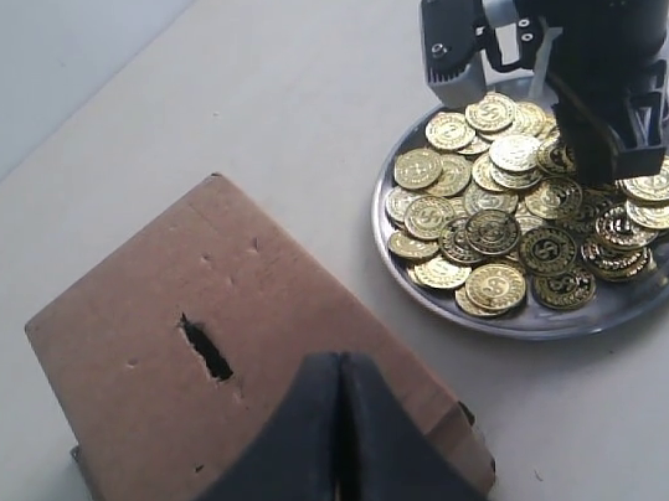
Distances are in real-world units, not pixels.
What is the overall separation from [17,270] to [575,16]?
0.452 meters

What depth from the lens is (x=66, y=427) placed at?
0.412 m

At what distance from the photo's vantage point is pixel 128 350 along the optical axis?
0.966 feet

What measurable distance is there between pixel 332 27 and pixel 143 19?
0.202 metres

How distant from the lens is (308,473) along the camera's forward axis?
0.248 feet

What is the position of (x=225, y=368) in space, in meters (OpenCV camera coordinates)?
(-0.049, 0.053, 0.274)

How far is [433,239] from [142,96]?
1.130 feet

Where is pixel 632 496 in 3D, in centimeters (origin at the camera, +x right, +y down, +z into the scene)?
(14.0, 11.6, 29.2)

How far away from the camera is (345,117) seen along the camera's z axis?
485 mm

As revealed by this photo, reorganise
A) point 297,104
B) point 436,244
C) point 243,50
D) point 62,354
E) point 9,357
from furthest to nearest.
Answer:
point 243,50, point 297,104, point 9,357, point 436,244, point 62,354

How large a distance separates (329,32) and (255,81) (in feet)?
0.264

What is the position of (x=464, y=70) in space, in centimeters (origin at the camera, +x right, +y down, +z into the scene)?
(6.1, -8.5, 28.5)

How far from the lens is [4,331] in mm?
476

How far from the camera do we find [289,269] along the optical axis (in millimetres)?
290

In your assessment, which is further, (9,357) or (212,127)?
(212,127)

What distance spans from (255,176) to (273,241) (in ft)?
0.621

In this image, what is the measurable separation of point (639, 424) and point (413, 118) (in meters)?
0.259

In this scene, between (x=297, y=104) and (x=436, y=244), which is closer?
(x=436, y=244)

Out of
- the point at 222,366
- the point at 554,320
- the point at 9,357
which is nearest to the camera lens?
the point at 222,366

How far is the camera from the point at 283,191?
1.521 feet

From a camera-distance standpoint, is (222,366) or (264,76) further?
(264,76)

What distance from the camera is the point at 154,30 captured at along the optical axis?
628 millimetres

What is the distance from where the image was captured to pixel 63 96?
23.26 inches
